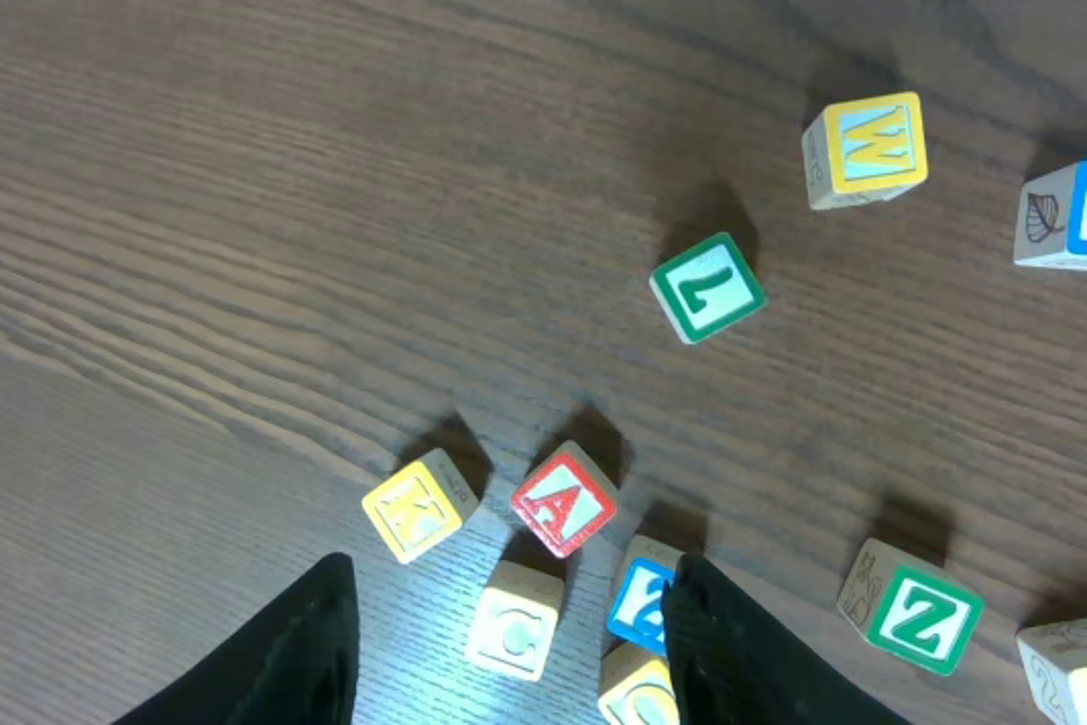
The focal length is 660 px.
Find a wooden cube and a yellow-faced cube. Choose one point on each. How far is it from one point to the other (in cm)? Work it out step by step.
Wooden cube: at (511, 632), depth ≈ 24.5 cm
Yellow-faced cube: at (422, 504), depth ≈ 24.9 cm
Difference in the image plane ≈ 5.8 cm
Depth difference = 24.9 - 24.5 = 0.4 cm
Total distance = √(difference in the image plane² + depth difference²) = √(5.8² + 0.4²) = 5.8 cm
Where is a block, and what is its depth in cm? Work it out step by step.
Position in the image: (914, 611)
Edges: (888, 652), (930, 564)
Size in the image = √((930 - 888)² + (652 - 564)²) = 98 px
True size ≈ 3.3 cm
Distance from the camera = focal length × true size / size in the image = 660 × 3.3 / 98 = 22.2 cm
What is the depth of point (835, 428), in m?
0.252
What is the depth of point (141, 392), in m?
0.303
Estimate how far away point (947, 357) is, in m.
0.244
